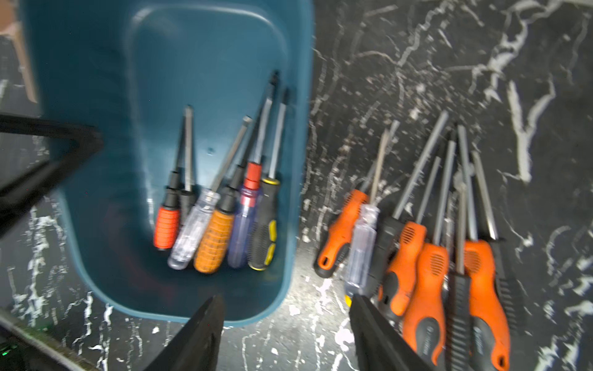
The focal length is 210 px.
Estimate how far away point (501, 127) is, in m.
0.181
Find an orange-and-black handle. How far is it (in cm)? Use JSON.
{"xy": [332, 254], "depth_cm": 18.9}
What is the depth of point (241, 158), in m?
0.192
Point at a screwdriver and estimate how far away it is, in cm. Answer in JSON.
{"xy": [250, 189], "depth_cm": 19.0}
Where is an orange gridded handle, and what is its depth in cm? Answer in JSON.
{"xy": [167, 218], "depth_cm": 19.8}
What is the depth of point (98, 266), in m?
0.168
